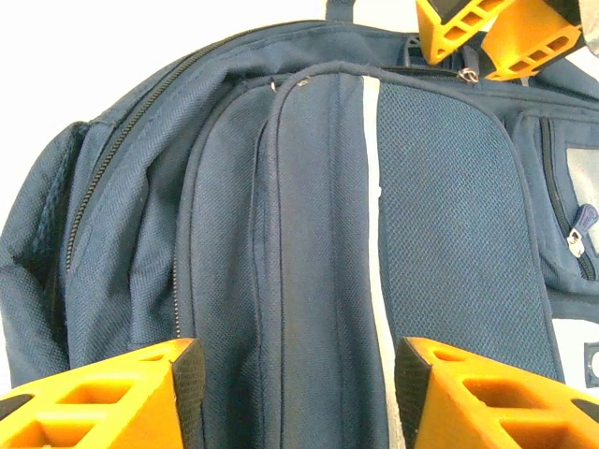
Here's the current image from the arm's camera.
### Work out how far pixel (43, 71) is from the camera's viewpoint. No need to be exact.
About 20 centimeters from the camera.

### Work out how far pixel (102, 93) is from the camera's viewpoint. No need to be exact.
About 21 centimeters from the camera.

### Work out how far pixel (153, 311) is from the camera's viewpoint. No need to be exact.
About 13 centimeters from the camera.

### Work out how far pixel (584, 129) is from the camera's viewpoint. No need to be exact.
About 26 centimeters from the camera.

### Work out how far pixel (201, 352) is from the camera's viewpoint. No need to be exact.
About 9 centimeters from the camera.

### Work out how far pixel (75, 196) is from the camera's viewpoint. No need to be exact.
About 15 centimeters from the camera.

